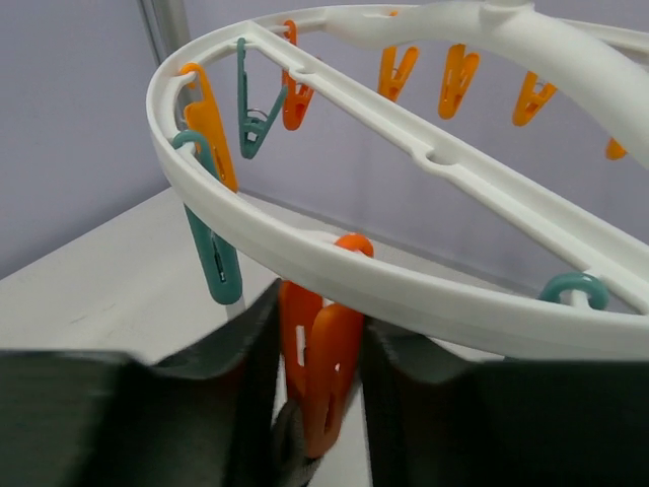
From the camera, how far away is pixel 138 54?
719 mm

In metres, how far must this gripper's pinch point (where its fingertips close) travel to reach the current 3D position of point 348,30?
0.192

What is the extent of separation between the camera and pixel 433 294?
0.091 metres

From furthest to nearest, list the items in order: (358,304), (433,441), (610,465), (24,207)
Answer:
1. (24,207)
2. (358,304)
3. (433,441)
4. (610,465)

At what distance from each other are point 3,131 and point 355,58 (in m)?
0.542

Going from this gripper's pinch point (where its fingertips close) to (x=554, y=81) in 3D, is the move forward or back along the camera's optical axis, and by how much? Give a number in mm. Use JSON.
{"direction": "forward", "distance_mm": 21}

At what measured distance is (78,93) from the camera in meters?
0.664

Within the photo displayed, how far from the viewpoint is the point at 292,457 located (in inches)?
4.76

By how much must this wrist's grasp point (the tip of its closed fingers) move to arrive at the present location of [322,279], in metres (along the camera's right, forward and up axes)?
(0.002, -0.048, 0.009)

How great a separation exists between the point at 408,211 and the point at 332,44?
0.268 meters

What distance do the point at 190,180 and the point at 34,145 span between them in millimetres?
687

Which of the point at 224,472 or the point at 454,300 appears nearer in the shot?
the point at 224,472

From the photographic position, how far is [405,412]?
0.051m

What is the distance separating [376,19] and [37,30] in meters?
0.613

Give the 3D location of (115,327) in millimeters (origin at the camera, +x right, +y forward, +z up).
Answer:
(-289, 540, -115)

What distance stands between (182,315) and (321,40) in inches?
17.03

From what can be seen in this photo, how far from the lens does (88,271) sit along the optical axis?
63.8cm

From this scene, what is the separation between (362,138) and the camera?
602 mm

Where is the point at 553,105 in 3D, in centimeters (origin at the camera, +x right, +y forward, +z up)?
(24.9, 43.1, 15.1)

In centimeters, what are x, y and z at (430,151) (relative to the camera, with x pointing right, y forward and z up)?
(3.7, 14.2, 3.3)

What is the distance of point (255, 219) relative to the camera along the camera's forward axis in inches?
4.28

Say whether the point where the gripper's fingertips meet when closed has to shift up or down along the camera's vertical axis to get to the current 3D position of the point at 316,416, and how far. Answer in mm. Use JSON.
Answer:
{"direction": "down", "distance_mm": 35}

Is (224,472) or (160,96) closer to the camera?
(224,472)

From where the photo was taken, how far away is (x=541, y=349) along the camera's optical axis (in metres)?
0.088

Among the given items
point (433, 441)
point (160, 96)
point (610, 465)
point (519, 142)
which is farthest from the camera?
point (519, 142)

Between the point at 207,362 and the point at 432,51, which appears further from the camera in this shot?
the point at 432,51

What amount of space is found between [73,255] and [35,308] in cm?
12.3
